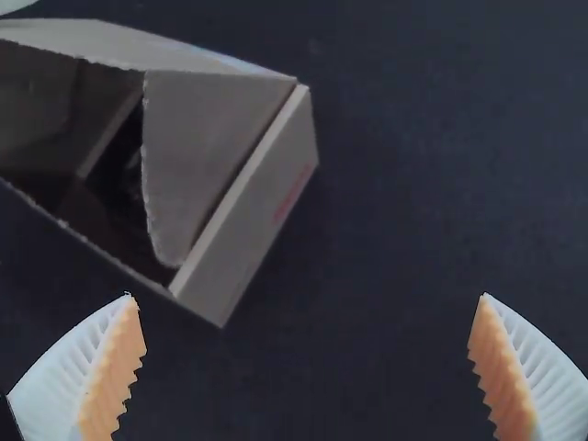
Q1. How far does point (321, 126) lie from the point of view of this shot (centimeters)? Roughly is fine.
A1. around 35 centimeters

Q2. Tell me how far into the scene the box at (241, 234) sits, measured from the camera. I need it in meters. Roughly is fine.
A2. around 0.26 meters

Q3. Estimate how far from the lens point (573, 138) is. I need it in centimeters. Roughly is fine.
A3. around 33 centimeters

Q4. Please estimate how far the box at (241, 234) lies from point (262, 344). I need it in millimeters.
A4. around 79 millimeters

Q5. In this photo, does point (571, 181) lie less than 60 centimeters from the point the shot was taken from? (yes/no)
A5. yes

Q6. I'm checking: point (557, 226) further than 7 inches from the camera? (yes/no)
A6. yes

